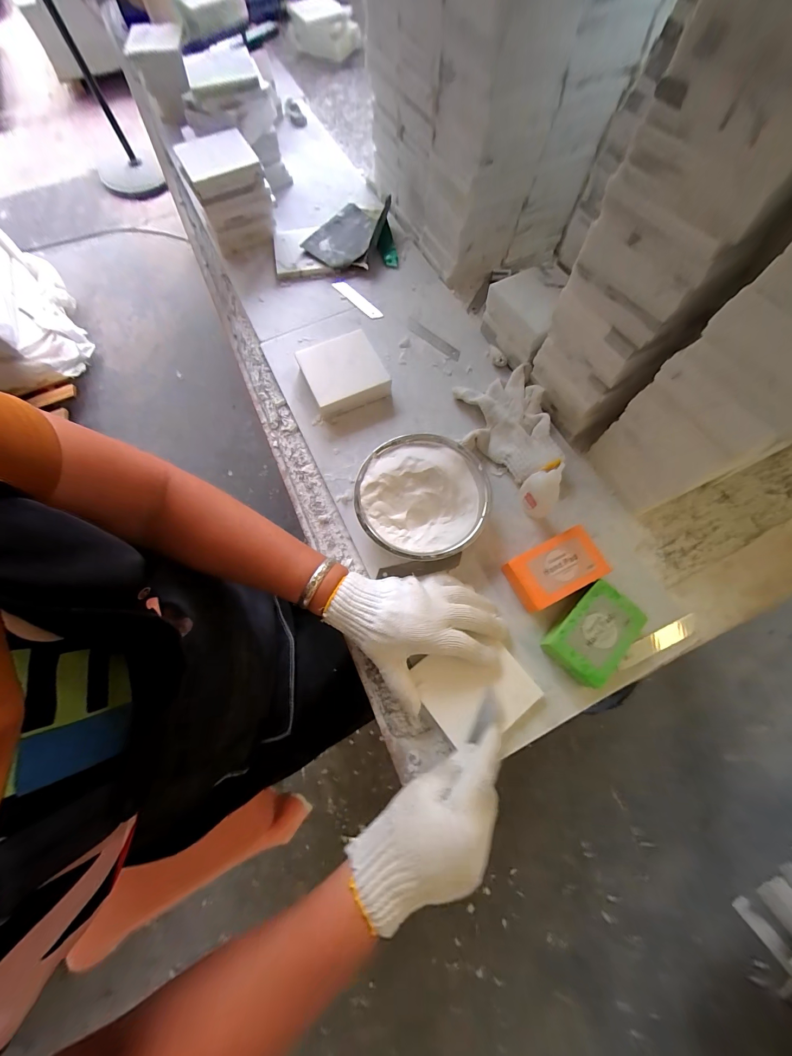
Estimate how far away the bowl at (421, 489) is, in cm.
40.5
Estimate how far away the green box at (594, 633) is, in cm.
35.3
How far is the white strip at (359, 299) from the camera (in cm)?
54.6
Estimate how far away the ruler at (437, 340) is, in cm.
51.1
